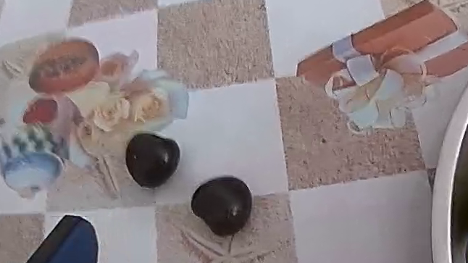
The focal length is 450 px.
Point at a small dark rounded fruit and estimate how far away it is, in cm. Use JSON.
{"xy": [224, 201], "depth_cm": 19.0}
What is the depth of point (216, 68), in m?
0.243
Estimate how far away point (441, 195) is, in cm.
16.6
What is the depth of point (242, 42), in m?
0.249
